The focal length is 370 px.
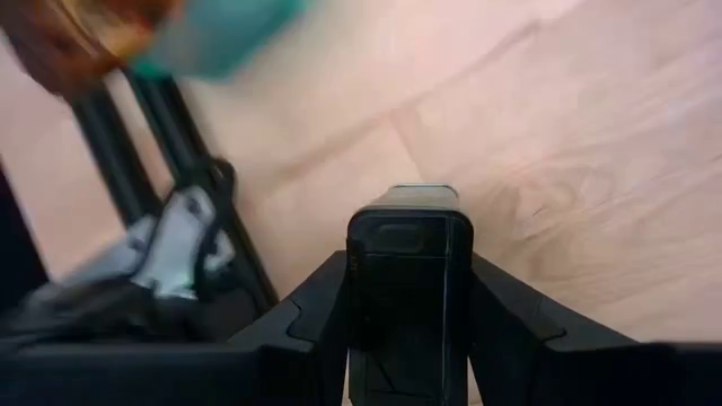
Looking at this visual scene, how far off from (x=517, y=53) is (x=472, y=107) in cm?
3.5

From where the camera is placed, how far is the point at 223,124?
0.243m

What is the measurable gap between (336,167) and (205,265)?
98 millimetres

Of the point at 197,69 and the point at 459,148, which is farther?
the point at 197,69

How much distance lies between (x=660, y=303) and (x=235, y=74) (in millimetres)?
274

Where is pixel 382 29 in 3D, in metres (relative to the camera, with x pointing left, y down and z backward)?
(-0.011, -0.102, -0.210)

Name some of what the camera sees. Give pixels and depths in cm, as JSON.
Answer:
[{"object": "dark squarish tin", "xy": [407, 281], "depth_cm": 8.8}]

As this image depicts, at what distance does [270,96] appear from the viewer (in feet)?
0.763

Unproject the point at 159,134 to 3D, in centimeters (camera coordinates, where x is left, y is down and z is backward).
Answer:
(13.3, -4.7, -23.7)

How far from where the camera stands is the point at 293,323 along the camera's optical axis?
0.207ft

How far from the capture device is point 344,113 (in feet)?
0.719

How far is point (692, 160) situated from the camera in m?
0.171

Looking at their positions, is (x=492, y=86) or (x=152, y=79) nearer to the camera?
(x=492, y=86)

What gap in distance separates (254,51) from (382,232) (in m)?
0.195

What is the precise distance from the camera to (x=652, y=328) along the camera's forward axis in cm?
18.0

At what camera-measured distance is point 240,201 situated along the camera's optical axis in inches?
9.57

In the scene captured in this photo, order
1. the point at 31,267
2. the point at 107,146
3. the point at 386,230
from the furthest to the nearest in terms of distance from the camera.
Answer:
the point at 31,267
the point at 107,146
the point at 386,230

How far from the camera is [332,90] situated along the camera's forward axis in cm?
22.1
